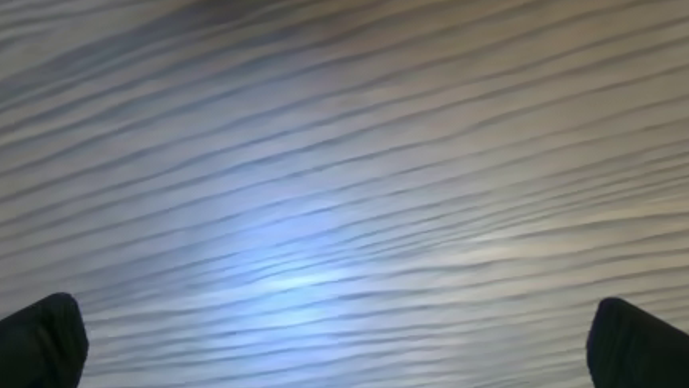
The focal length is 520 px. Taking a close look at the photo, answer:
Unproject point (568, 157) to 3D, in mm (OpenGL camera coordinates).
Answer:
(97, 16, -228)

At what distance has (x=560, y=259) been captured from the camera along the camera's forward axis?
240 mm

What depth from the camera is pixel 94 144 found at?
0.216 metres

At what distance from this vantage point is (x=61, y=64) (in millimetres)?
207

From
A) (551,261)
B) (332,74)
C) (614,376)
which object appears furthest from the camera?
(551,261)

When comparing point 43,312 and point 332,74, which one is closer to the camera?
point 43,312

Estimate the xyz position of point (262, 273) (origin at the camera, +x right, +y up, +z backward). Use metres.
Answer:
(-0.037, -0.035, -0.235)

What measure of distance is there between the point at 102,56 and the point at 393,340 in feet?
0.581

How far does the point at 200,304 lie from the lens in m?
0.237

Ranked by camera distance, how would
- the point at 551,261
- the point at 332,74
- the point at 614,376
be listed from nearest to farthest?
1. the point at 614,376
2. the point at 332,74
3. the point at 551,261

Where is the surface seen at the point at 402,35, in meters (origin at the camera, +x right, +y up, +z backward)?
(0.024, 0.065, -0.211)

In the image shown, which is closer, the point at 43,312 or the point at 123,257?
the point at 43,312

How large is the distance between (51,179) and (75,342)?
14.6cm

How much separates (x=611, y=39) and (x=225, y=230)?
183mm

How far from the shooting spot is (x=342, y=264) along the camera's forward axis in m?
0.235

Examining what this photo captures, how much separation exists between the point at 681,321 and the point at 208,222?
22.4 cm

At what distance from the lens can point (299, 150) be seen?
221 millimetres

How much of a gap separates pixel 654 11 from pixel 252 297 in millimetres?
211

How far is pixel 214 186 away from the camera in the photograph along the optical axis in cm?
22.4

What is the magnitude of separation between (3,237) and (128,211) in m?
0.056

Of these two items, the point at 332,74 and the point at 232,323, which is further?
the point at 232,323

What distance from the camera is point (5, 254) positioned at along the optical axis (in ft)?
0.745

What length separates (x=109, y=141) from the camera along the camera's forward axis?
0.216 meters
